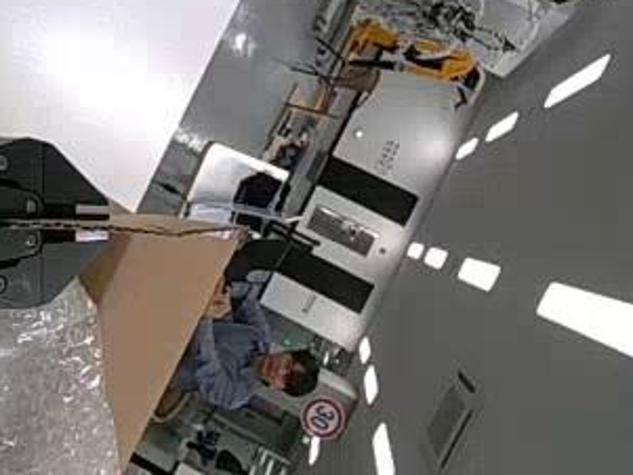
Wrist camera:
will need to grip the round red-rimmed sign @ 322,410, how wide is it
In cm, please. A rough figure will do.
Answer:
about 44 centimeters
